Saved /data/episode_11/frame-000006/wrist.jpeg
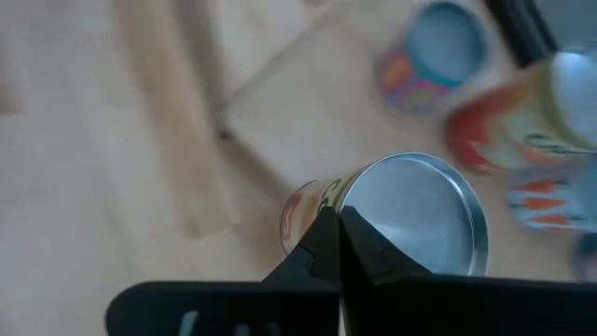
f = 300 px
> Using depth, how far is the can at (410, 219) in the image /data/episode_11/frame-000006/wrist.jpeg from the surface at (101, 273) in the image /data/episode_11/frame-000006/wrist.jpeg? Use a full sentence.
In the real scene, the can at (410, 219) in the image /data/episode_11/frame-000006/wrist.jpeg and the surface at (101, 273) in the image /data/episode_11/frame-000006/wrist.jpeg are separated by 23.3cm, point to point.
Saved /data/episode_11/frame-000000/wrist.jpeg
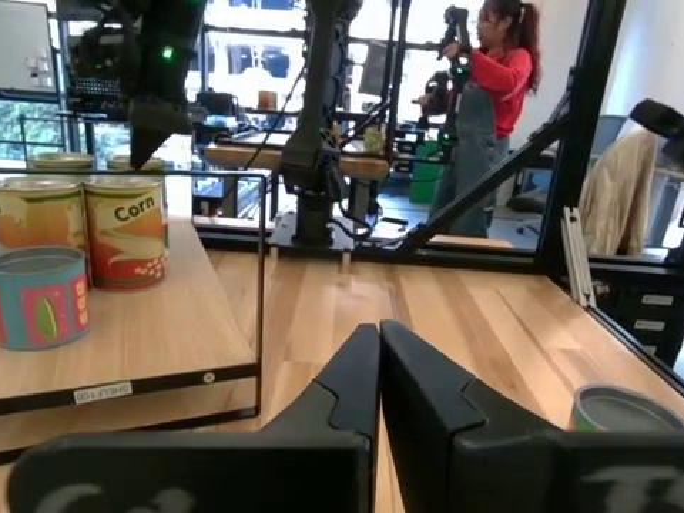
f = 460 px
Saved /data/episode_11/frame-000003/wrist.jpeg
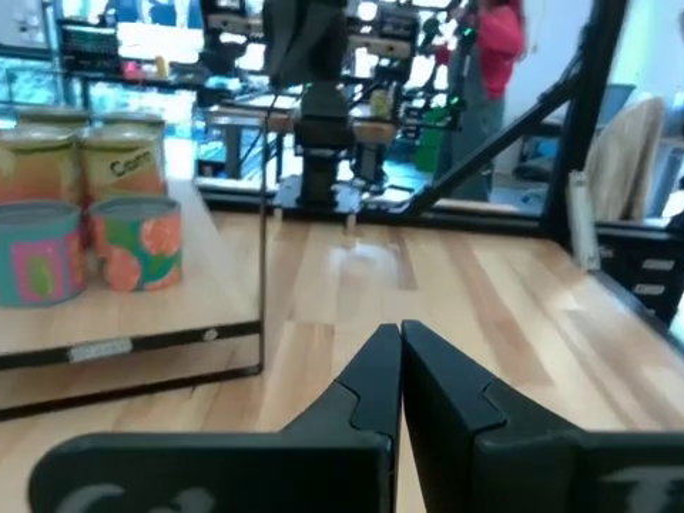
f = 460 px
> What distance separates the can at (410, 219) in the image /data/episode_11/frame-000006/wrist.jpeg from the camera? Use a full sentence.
In camera coordinates, the can at (410, 219) in the image /data/episode_11/frame-000006/wrist.jpeg has a depth of 13.2cm.
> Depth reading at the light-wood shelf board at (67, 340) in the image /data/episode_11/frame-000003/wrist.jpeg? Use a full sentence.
The range from the camera to the light-wood shelf board at (67, 340) in the image /data/episode_11/frame-000003/wrist.jpeg is 28.7cm.
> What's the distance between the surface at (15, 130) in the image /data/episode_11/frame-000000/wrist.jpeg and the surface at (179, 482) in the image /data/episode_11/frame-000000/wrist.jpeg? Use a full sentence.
The real-world distance between the surface at (15, 130) in the image /data/episode_11/frame-000000/wrist.jpeg and the surface at (179, 482) in the image /data/episode_11/frame-000000/wrist.jpeg is approximately 463.5cm.
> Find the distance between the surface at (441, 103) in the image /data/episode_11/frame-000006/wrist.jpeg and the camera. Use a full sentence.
The surface at (441, 103) in the image /data/episode_11/frame-000006/wrist.jpeg appears at a camera distance of 27.8cm.
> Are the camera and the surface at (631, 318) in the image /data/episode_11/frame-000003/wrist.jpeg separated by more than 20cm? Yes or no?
yes
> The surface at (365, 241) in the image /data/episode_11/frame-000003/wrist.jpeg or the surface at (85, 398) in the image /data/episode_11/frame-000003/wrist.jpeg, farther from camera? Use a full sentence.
As for the surface at (365, 241) in the image /data/episode_11/frame-000003/wrist.jpeg and the surface at (85, 398) in the image /data/episode_11/frame-000003/wrist.jpeg, the farther away is the surface at (365, 241) in the image /data/episode_11/frame-000003/wrist.jpeg.
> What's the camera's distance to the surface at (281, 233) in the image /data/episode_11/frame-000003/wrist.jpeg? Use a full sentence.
The surface at (281, 233) in the image /data/episode_11/frame-000003/wrist.jpeg appears at a camera distance of 61.7cm.
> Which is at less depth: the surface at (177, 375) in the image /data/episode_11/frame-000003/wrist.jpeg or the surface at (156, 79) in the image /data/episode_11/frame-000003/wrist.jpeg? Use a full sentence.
Comparing how far the surface at (177, 375) in the image /data/episode_11/frame-000003/wrist.jpeg and the surface at (156, 79) in the image /data/episode_11/frame-000003/wrist.jpeg are from the camera, the nearer is the surface at (177, 375) in the image /data/episode_11/frame-000003/wrist.jpeg.
